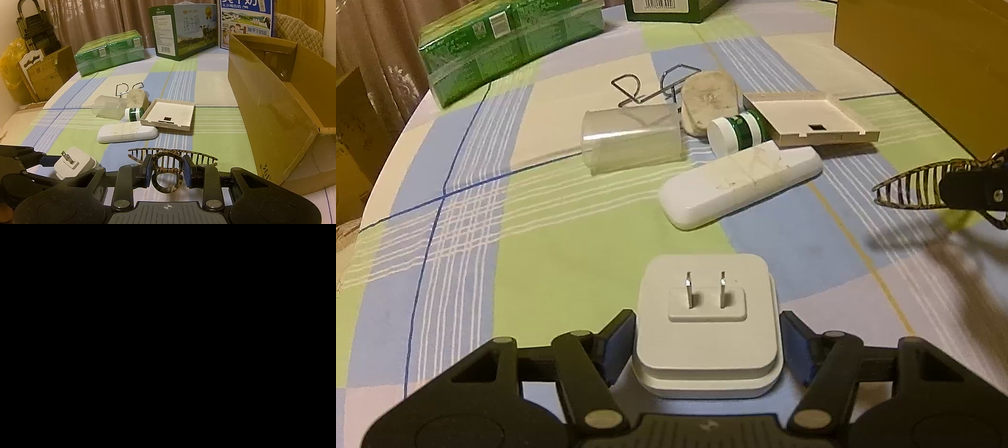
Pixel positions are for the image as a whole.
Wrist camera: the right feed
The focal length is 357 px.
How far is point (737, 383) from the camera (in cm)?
12.7
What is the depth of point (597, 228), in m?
0.221
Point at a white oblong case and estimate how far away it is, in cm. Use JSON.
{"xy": [742, 187], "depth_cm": 21.8}
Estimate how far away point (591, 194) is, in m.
0.242
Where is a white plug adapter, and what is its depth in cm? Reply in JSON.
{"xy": [706, 309], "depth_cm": 13.5}
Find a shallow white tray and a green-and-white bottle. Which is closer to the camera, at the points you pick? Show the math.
Shallow white tray: at (809, 118), depth: about 27.2 cm
Green-and-white bottle: at (735, 135), depth: about 24.0 cm
Comparison: 24.0 < 27.2
Answer: green-and-white bottle
